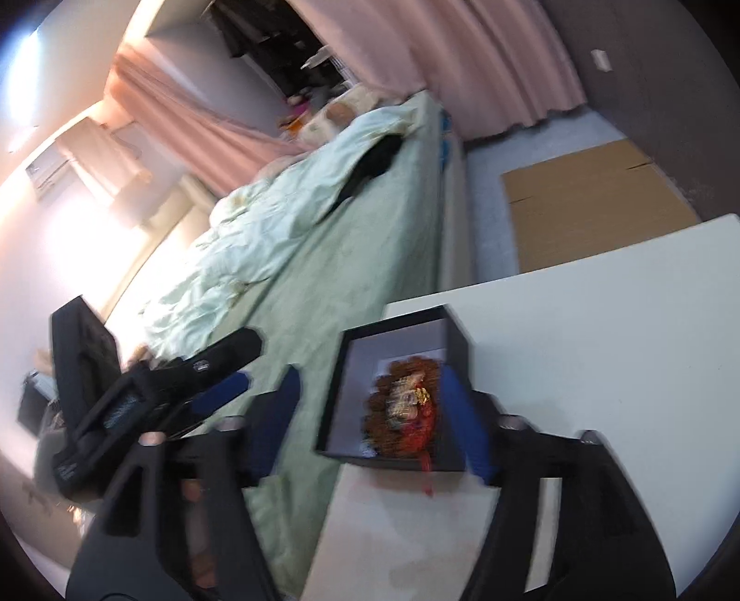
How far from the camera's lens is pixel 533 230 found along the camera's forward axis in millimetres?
845

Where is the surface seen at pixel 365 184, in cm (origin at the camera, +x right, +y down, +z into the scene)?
(-1.3, -28.6, 69.3)

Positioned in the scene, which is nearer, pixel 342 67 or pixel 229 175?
pixel 342 67

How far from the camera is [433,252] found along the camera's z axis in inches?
21.60

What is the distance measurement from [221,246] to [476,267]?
0.976 metres

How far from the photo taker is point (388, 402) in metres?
0.231

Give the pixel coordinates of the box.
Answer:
[338, 384]

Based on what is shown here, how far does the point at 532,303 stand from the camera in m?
0.227

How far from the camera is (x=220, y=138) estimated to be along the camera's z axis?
65.28 inches

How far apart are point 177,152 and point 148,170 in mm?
311

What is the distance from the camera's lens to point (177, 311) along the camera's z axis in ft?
3.201

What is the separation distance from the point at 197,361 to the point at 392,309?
0.247 m

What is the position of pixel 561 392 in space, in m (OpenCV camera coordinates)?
(0.140, 0.071, 0.166)

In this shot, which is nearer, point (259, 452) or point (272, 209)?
point (259, 452)

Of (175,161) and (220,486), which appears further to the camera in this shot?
(175,161)

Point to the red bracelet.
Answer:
(416, 435)

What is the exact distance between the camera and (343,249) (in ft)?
1.753

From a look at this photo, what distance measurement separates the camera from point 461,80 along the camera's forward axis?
1.072 meters

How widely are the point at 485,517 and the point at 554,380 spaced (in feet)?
0.370
